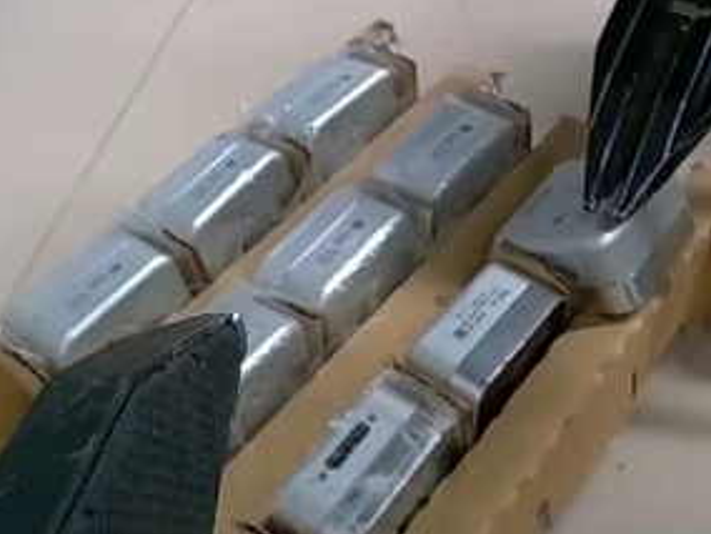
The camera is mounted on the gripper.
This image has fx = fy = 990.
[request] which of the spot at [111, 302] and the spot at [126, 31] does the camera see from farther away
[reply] the spot at [126, 31]
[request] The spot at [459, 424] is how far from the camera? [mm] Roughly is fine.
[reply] 216 mm
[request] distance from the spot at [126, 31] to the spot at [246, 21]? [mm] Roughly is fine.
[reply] 48 mm
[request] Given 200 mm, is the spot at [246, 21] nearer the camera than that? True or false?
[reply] false
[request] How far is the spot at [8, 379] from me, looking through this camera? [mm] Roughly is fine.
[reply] 247 mm
